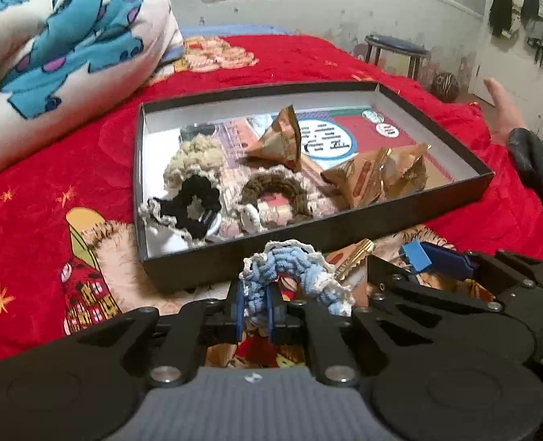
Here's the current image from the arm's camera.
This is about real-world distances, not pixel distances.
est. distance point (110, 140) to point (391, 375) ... 0.357m
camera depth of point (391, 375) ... 0.057m
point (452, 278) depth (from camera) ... 0.193m
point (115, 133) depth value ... 0.320m
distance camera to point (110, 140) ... 0.309m
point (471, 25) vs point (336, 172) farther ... point (471, 25)
